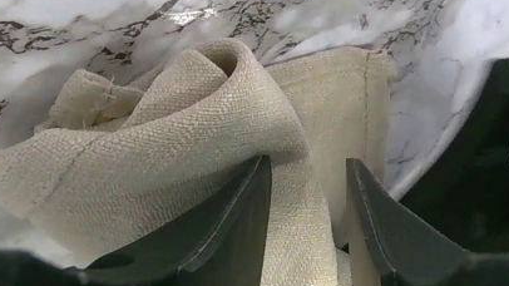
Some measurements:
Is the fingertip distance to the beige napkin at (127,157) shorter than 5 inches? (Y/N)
Y
